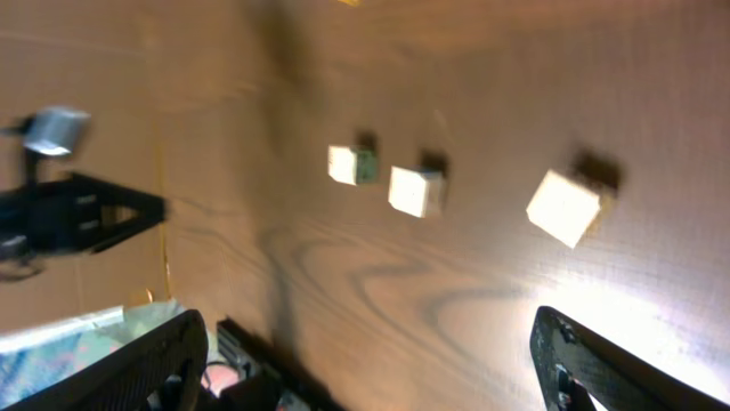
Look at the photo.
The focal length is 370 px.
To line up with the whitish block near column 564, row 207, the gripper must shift right.
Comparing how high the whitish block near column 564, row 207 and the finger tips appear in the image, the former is higher.
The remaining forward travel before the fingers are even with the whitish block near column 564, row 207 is 116 millimeters.
